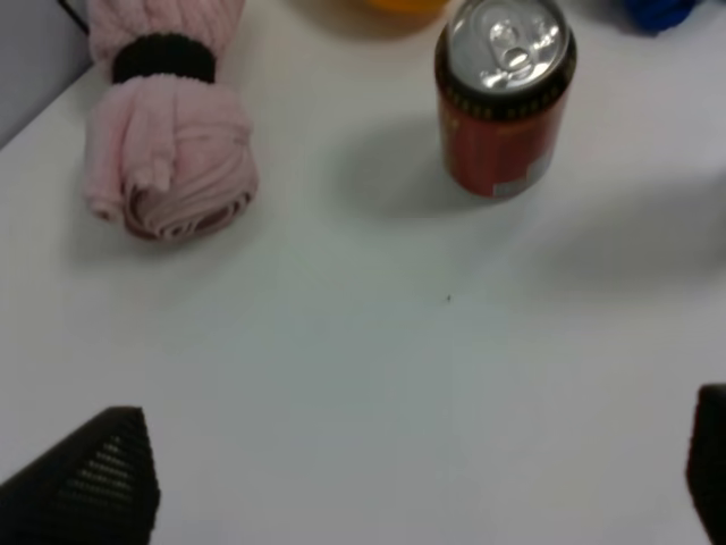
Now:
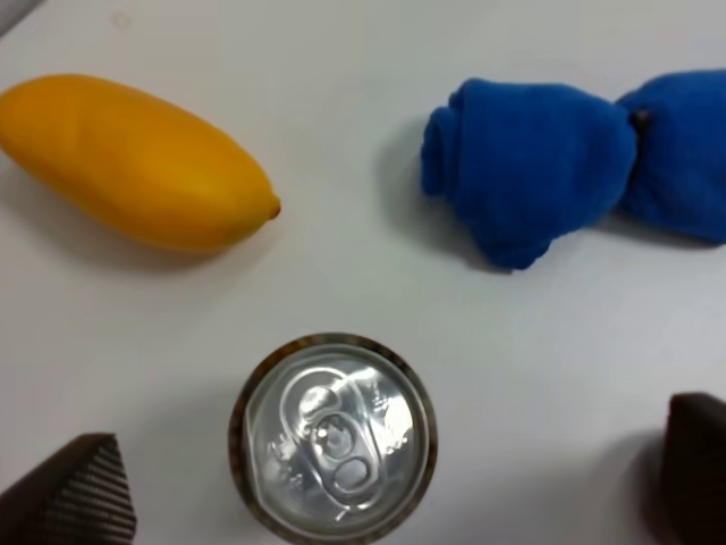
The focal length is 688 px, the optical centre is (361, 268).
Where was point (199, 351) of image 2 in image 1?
[409, 97]
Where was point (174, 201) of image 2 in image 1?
out of view
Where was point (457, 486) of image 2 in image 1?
[603, 183]
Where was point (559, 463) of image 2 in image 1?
[689, 167]
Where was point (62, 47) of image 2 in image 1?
out of view
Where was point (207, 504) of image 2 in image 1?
[414, 193]
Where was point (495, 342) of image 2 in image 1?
[638, 84]
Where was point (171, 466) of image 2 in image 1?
[390, 169]
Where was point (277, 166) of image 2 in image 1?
out of view
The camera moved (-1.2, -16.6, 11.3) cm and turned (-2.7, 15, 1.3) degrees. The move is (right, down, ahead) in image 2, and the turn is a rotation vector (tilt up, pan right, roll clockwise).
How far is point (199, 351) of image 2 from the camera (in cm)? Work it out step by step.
Same point in image 1: (409, 97)
Lens distortion: small
Without the rotation = (409, 97) rotated by (2.7, -15, -1.3) degrees = (222, 60)
Disparity in y = 60 - 351 = -291 px
Pixels from centre = 60 - 268 = -208 px
Depth = (focal length * move down - pixels from centre * move ahead) / disparity = (688 * (-16.6) - (-208) * 11.3) / (-291) = (-11420.8 - (-2350.4)) / (-291) = -9070.4 / (-291) = 31.2 cm
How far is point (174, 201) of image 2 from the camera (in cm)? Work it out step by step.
Same point in image 1: out of view, so can't triangulate
Estimated depth: about 26.3 cm
